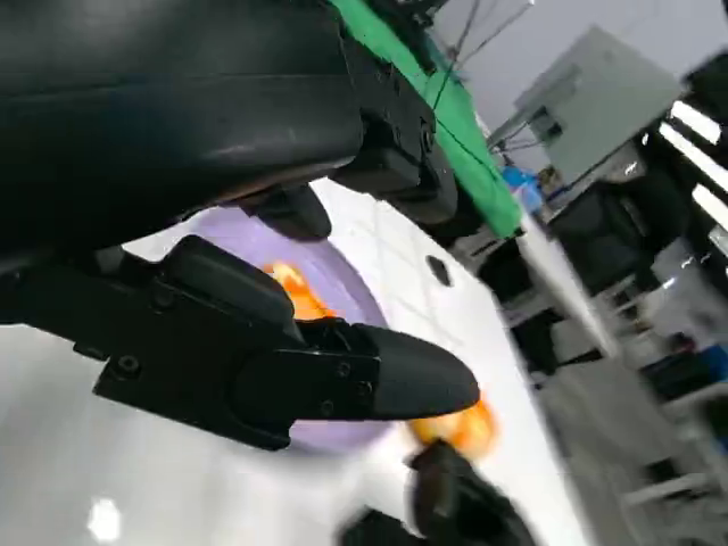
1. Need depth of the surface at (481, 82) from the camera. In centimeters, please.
210.9 centimeters, roughly.
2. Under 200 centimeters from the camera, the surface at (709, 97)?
No.
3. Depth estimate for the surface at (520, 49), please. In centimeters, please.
Estimated at 201.5 centimeters.
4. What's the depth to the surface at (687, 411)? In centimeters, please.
Depth: 433.2 centimeters.
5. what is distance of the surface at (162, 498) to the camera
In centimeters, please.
I'd estimate 20.5 centimeters.
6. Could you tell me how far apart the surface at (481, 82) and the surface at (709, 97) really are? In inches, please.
approx 131.9 inches
